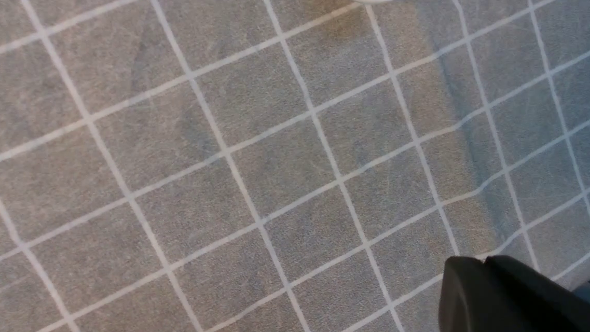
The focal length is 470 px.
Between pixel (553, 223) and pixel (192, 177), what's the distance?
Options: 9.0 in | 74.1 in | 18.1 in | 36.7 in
9.0 in
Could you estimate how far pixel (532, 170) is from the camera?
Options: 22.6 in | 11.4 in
11.4 in
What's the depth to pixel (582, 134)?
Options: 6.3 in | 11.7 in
11.7 in
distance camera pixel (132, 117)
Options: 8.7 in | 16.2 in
8.7 in
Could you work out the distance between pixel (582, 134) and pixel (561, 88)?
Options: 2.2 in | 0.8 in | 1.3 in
1.3 in
